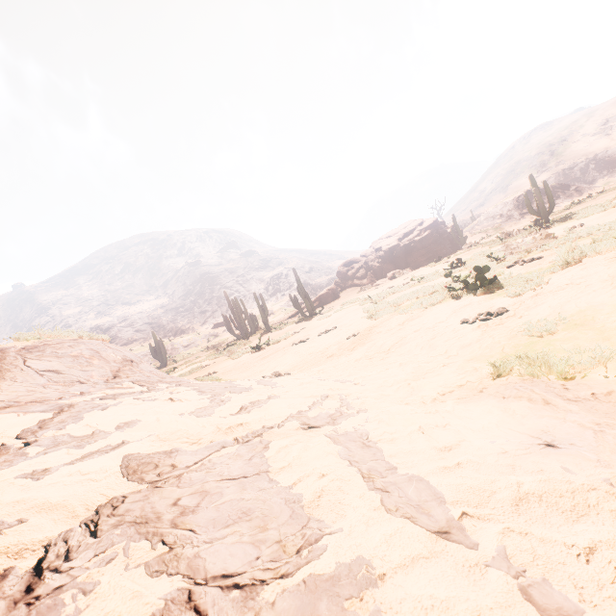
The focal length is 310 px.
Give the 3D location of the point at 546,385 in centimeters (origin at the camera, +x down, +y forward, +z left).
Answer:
(59, 236, -182)

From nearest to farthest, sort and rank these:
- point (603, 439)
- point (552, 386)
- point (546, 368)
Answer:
1. point (603, 439)
2. point (552, 386)
3. point (546, 368)

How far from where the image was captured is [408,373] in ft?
12.0

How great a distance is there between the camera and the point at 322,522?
1046 millimetres

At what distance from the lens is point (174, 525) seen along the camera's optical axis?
1.03 metres

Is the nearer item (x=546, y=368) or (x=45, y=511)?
(x=45, y=511)

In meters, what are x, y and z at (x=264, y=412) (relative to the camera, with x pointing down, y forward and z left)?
(0.76, 2.25, 0.32)

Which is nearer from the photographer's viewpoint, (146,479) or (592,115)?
(146,479)

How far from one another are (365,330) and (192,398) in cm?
605

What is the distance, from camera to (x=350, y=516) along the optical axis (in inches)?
42.8

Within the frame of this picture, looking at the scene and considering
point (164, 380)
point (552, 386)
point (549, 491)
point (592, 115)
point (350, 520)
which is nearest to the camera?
point (350, 520)

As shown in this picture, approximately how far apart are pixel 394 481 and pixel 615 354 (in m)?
2.20

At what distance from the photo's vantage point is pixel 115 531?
969 millimetres

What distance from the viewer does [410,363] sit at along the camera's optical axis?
13.9ft

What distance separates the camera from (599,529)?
97 centimetres

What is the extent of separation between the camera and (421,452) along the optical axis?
1.55 m

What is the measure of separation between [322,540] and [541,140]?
93709 millimetres

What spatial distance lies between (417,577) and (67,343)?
5.27 meters

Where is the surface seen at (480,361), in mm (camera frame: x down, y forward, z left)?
(588, 3393, -1903)

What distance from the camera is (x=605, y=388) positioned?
2.03 meters

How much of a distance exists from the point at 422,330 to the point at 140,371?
491 centimetres

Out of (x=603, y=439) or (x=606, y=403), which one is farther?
(x=606, y=403)

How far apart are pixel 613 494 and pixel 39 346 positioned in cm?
538
